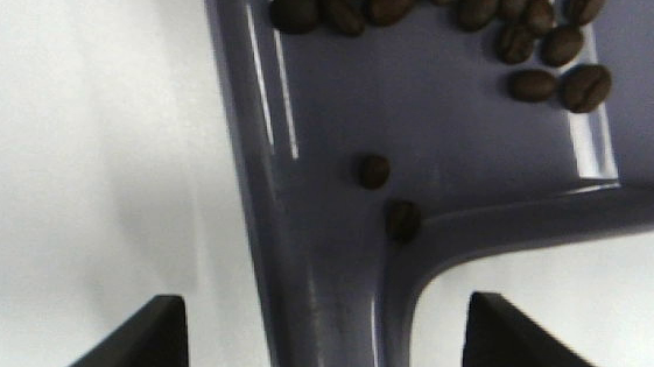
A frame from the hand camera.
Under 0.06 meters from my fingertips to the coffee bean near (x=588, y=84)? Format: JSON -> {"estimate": false}
